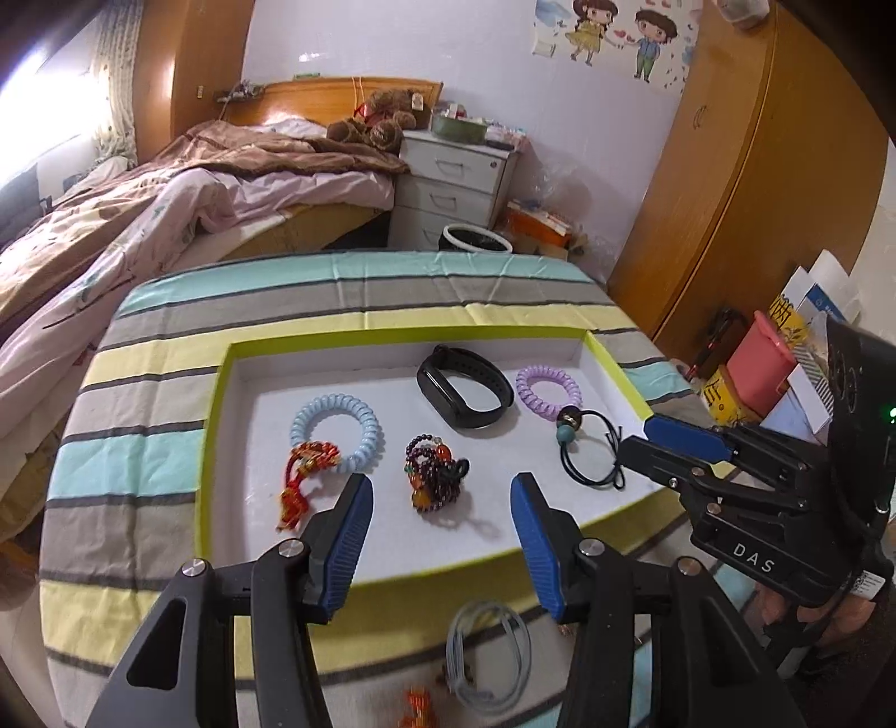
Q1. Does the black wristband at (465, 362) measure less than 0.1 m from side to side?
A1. yes

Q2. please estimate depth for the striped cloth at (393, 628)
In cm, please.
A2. 13.1 cm

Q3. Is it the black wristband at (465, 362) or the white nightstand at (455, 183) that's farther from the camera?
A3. the white nightstand

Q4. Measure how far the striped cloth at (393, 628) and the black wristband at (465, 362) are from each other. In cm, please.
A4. 17.6 cm

